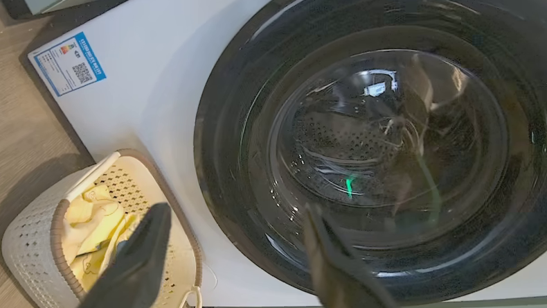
Exceeds 30 millimetres in width: the blue QR-code sticker at 68,62? Reply YES or NO. YES.
